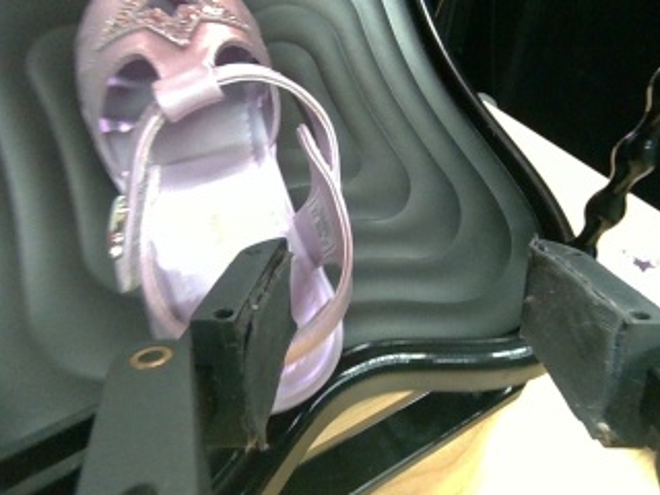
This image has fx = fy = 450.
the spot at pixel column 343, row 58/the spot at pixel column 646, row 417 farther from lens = The spot at pixel column 343, row 58
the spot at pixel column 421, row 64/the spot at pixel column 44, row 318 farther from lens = The spot at pixel column 421, row 64
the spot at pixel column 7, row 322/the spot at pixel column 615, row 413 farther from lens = The spot at pixel column 7, row 322
